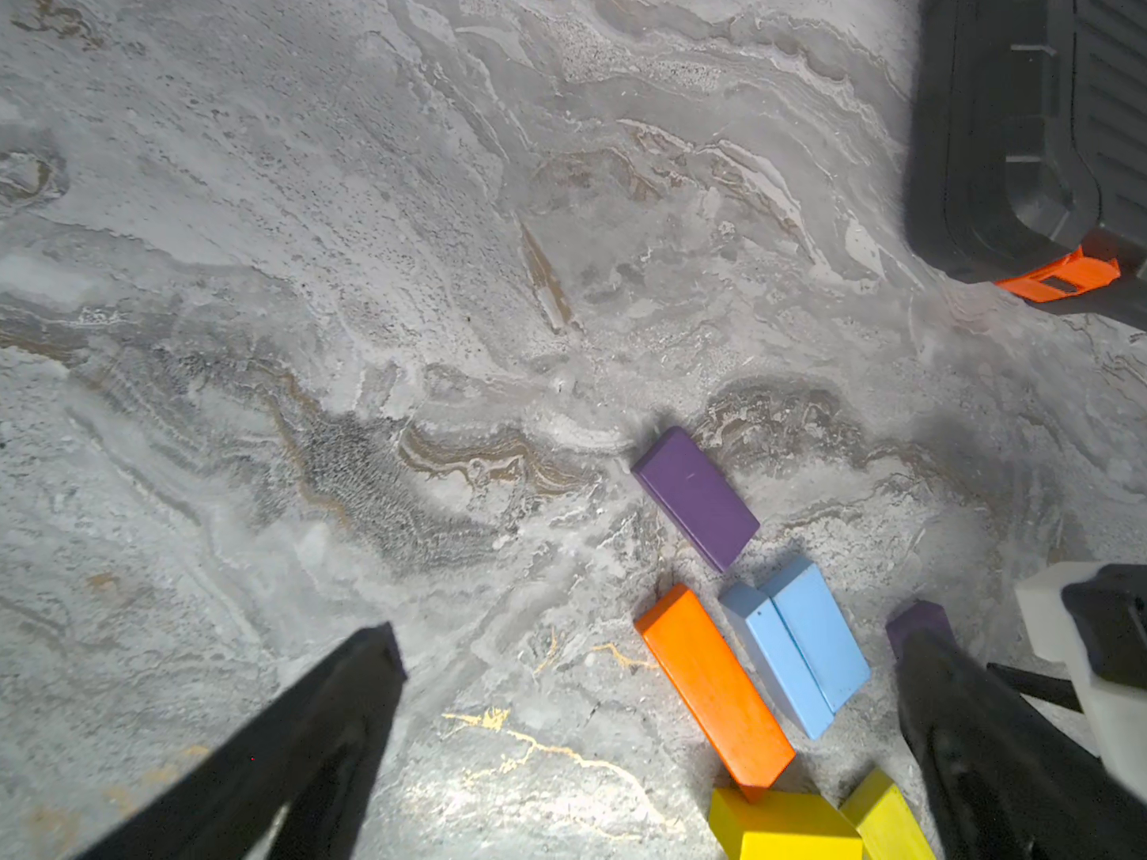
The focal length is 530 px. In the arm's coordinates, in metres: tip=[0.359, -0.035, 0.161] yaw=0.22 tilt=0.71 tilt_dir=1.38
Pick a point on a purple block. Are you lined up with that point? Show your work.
Purple block: at (678, 475)
Going straight down, the gripper lands at: (540, 542)
Gap right in the picture ≈ 0.059 m
Gap up in the picture ≈ 0.027 m
Picture right, in the arm's axes = (cos(yaw), sin(yaw)) = (cos(0.22), sin(0.22)) = (0.976, 0.218)
Picture up, in the arm's axes = (-sin(yaw), cos(yaw)) = (-0.218, 0.976)
Move = gap right × picture right + gap up × picture up = 0.059 × (0.976, 0.218) + 0.027 × (-0.218, 0.976) = (0.052, 0.039) m
Target = tip + move = (0.359, -0.035) + (0.052, 0.039) = (0.411, 0.004) m
Distance to move = √(0.052² + 0.039²) = 0.065 m
Lined up (within 0.02 m)? 0.065 ≥ 0.02, so no
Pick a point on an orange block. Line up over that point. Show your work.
Orange block: at (683, 637)
Going straight down, the gripper lands at: (540, 542)
Gap right in the picture ≈ 0.061 m
Gap up in the picture ≈ -0.039 m
Picture right, in the arm's axes = (cos(yaw), sin(yaw)) = (cos(0.22), sin(0.22)) = (0.976, 0.218)
Picture up, in the arm's axes = (-sin(yaw), cos(yaw)) = (-0.218, 0.976)
Move = gap right × picture right + gap up × picture up = 0.061 × (0.976, 0.218) + (-0.039) × (-0.218, 0.976) = (0.068, -0.025) m
Target = tip + move = (0.359, -0.035) + (0.068, -0.025) = (0.427, -0.060) m
Distance to move = √(0.068² + (-0.025)²) = 0.072 m
Already lined up (within 0.02 m)? 0.072 ≥ 0.02, so no
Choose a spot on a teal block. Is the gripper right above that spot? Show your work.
Teal block: at (751, 614)
Going straight down, the gripper lands at: (540, 542)
Gap right in the picture ≈ 0.088 m
Gap up in the picture ≈ -0.029 m
Picture right, in the arm's axes = (cos(yaw), sin(yaw)) = (cos(0.22), sin(0.22)) = (0.976, 0.218)
Picture up, in the arm's axes = (-sin(yaw), cos(yaw)) = (-0.218, 0.976)
Move = gap right × picture right + gap up × picture up = 0.088 × (0.976, 0.218) + (-0.029) × (-0.218, 0.976) = (0.092, -0.009) m
Target = tip + move = (0.359, -0.035) + (0.092, -0.009) = (0.451, -0.044) m
Distance to move = √(0.092² + (-0.009)²) = 0.092 m
Lined up (within 0.02 m)? 0.092 ≥ 0.02, so no
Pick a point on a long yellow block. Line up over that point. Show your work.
Long yellow block: at (789, 825)
Going straight down, the gripper lands at: (540, 542)
Gap right in the picture ≈ 0.105 m
Gap up in the picture ≈ -0.112 m
Picture right, in the arm's axes = (cos(yaw), sin(yaw)) = (cos(0.22), sin(0.22)) = (0.976, 0.218)
Picture up, in the arm's axes = (-sin(yaw), cos(yaw)) = (-0.218, 0.976)
Move = gap right × picture right + gap up × picture up = 0.105 × (0.976, 0.218) + (-0.112) × (-0.218, 0.976) = (0.127, -0.086) m
Target = tip + move = (0.359, -0.035) + (0.127, -0.086) = (0.486, -0.121) m
Distance to move = √(0.127² + (-0.086)²) = 0.153 m
Already lined up (within 0.02 m)? 0.153 ≥ 0.02, so no
